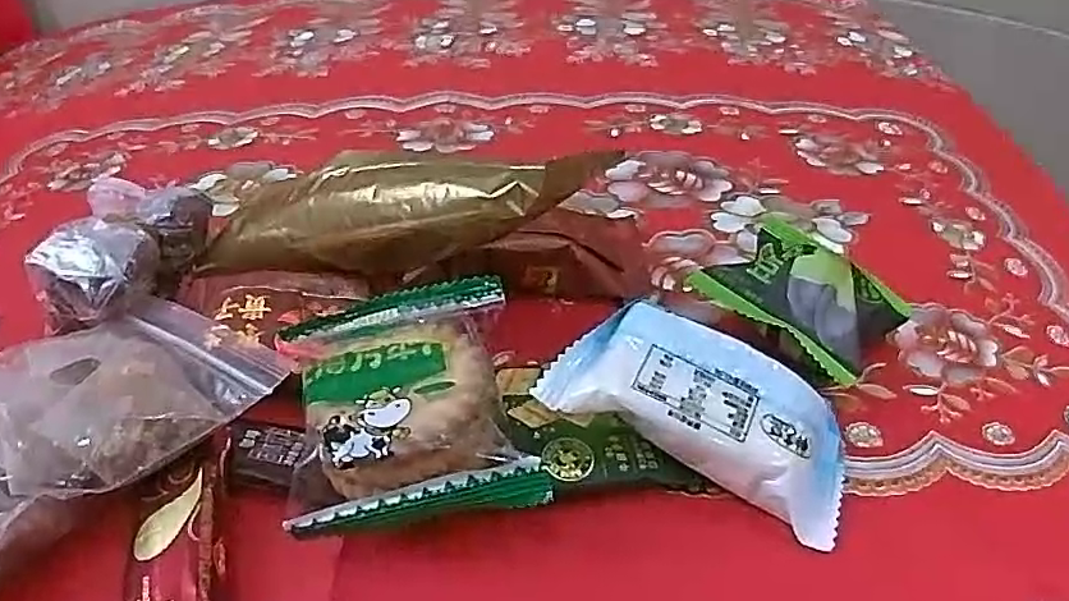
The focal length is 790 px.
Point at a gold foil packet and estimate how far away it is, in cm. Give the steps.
Position in the image: (366, 212)
Opposite edges: (411, 156), (411, 271)
Apparent span = 271 − 156 = 115 px
Actual span ≈ 3.4 cm
Distance = focal length × actual span ÷ apparent span = 790 × 3.4 ÷ 115 = 23.4 cm
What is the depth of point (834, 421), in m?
0.195
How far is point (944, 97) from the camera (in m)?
0.385
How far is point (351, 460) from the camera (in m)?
0.181
